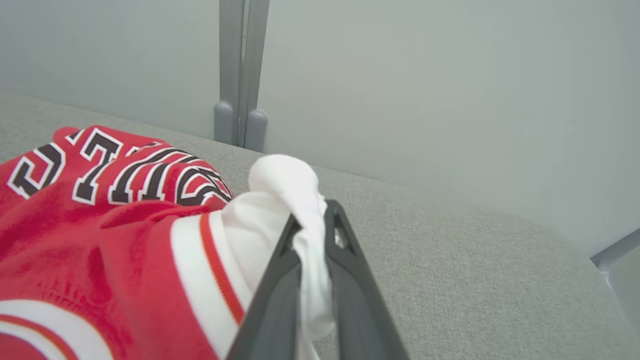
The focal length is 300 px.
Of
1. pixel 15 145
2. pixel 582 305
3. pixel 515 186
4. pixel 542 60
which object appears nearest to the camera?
pixel 15 145

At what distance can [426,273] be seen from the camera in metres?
0.28

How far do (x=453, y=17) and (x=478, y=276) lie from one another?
37.3 centimetres

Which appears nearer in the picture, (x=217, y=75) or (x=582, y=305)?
(x=582, y=305)

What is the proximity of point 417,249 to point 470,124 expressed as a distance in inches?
14.70

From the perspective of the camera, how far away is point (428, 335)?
9.28 inches

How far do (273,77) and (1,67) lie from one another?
1.899ft

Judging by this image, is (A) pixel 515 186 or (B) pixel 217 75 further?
(A) pixel 515 186

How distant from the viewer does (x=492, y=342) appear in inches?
9.79

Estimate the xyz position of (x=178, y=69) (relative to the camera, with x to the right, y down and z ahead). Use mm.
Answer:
(-264, -206, 552)

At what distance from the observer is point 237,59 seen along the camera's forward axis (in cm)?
53.3

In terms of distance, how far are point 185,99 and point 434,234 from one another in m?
0.53

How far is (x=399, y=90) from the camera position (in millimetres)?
544

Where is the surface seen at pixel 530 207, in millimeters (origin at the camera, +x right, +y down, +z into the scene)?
(478, 62, 702)

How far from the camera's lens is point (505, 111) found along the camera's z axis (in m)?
0.55

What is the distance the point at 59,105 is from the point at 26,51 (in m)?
0.40

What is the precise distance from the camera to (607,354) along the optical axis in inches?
10.90

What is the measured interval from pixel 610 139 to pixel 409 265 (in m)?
0.56

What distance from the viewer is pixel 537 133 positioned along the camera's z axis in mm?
573

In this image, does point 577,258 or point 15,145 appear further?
point 577,258

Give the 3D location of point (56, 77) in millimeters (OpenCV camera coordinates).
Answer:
(-538, -209, 579)

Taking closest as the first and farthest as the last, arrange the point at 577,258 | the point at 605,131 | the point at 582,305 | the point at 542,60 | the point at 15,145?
1. the point at 15,145
2. the point at 582,305
3. the point at 577,258
4. the point at 542,60
5. the point at 605,131

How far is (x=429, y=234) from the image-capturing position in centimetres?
31.8
